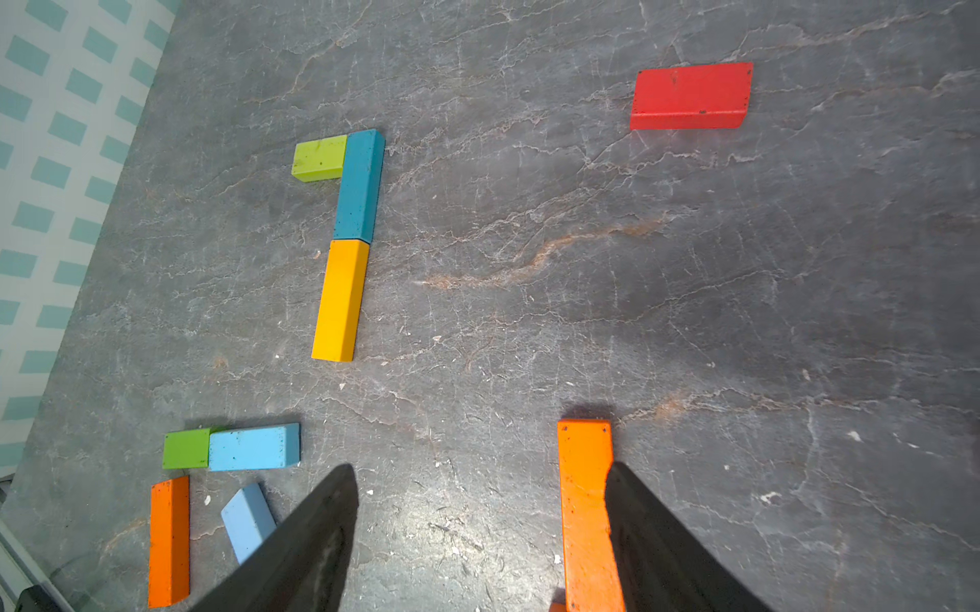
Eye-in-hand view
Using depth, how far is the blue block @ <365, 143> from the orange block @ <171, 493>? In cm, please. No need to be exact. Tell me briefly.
Just about 33 cm.
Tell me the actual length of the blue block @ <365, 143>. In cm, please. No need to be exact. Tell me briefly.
Roughly 9 cm at its longest.
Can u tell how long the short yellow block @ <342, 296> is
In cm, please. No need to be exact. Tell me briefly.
Estimated 9 cm.
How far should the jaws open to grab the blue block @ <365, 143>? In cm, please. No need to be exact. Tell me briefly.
My estimate is 3 cm.
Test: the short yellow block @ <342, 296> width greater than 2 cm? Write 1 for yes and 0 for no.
1
